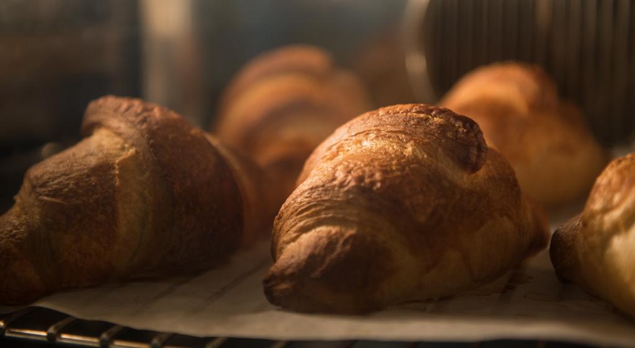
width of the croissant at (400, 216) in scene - 7.5 centimeters.
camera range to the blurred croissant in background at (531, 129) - 59.6 centimeters.
